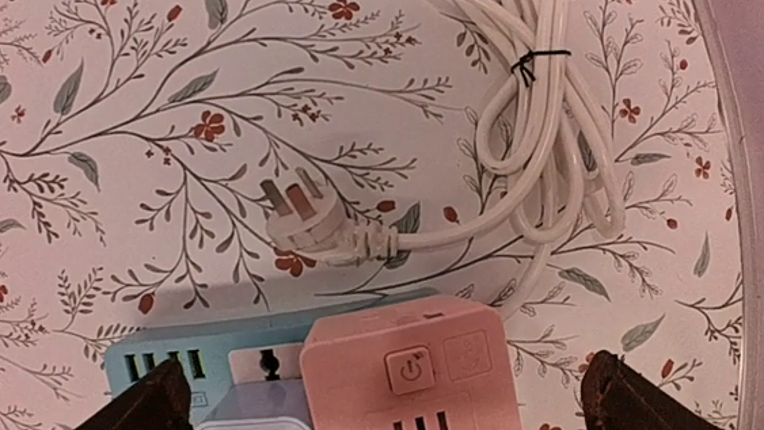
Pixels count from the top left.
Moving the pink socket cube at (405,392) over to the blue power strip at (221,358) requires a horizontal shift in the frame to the left.
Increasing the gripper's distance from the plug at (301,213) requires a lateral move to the right.
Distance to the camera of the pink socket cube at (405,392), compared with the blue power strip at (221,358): closer.
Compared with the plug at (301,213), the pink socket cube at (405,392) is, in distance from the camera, closer.
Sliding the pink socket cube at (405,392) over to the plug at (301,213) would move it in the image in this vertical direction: up.
